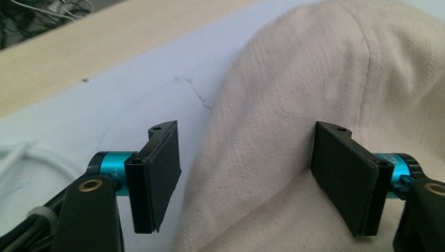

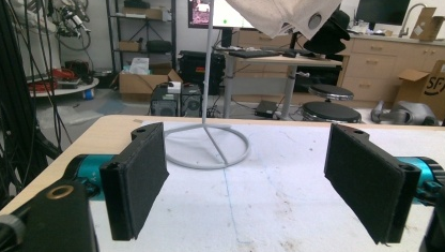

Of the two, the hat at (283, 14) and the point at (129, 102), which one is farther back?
the point at (129, 102)
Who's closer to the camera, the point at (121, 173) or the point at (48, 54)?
the point at (121, 173)
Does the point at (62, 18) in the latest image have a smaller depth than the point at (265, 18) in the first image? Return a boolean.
false
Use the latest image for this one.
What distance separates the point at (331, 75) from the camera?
273.0 cm
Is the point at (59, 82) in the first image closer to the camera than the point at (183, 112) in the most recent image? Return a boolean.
true
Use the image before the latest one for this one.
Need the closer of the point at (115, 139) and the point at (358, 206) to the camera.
the point at (358, 206)
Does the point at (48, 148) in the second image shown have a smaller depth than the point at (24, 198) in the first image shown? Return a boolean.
false
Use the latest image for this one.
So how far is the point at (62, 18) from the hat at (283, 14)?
272.9 cm
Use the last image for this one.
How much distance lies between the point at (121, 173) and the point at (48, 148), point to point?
119.1 cm
